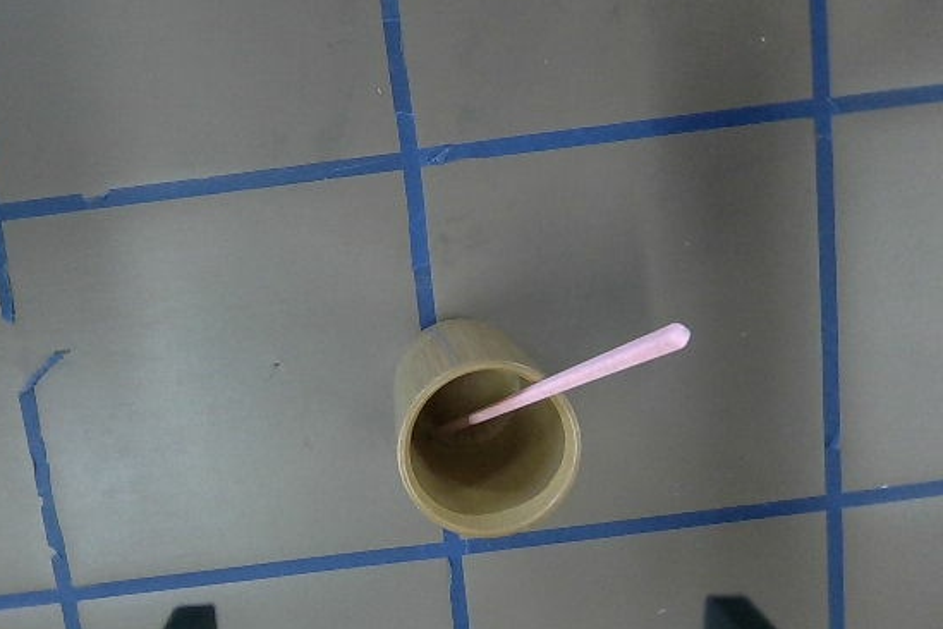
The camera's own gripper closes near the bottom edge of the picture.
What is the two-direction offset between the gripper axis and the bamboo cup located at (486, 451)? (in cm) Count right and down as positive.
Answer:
(3.8, 3.8)
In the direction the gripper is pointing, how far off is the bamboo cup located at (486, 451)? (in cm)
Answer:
29.0
